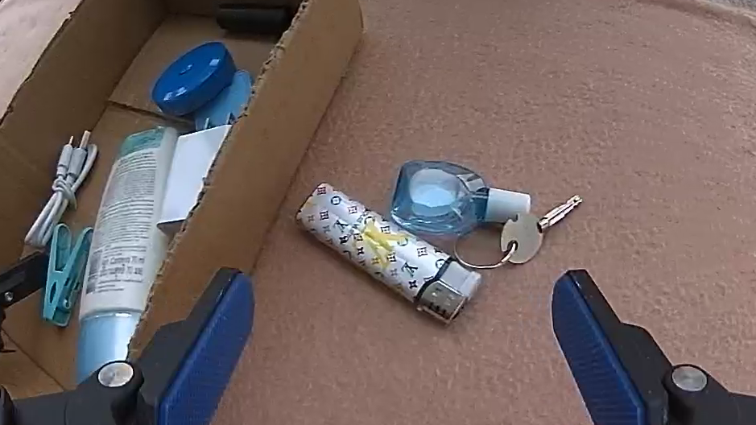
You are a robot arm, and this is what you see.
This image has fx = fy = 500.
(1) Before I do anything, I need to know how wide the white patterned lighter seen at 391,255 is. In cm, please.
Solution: Just about 2.3 cm.
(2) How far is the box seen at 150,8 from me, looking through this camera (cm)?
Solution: The camera is 30.4 cm from the box seen at 150,8.
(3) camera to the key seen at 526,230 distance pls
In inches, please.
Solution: About 7.6 in.
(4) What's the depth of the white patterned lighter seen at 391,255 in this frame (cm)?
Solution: I'd estimate 19.5 cm.
